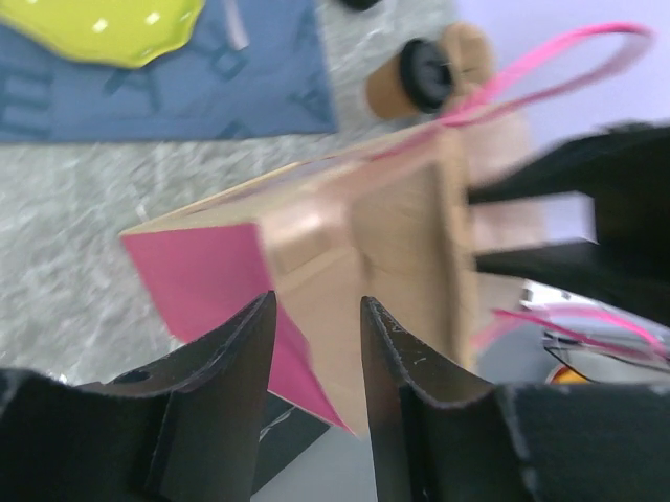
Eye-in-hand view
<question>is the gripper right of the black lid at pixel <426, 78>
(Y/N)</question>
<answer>N</answer>
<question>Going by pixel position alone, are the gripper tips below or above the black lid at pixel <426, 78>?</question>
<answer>below</answer>
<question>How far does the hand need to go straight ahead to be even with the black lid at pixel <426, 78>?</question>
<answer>383 millimeters</answer>
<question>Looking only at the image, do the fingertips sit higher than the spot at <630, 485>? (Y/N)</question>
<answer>Y</answer>
